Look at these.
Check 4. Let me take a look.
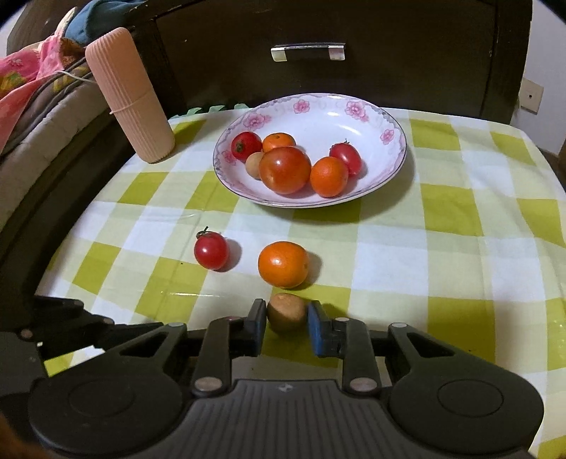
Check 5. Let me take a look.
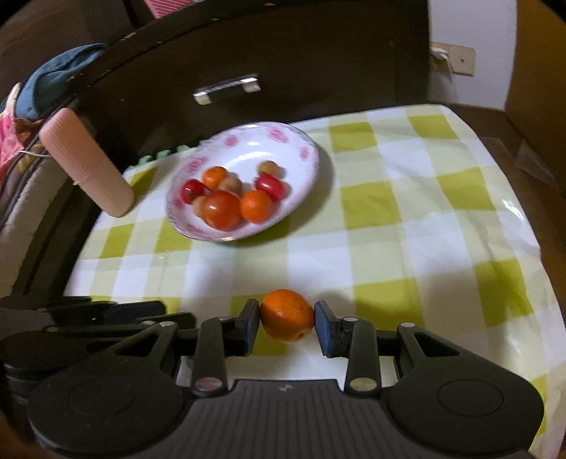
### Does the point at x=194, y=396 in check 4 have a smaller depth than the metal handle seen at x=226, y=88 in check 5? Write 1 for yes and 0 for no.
1

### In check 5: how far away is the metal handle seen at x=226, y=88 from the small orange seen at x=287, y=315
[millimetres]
306

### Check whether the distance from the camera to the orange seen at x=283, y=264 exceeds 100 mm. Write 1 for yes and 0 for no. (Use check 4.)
1

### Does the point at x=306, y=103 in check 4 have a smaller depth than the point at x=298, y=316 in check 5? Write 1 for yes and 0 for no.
0

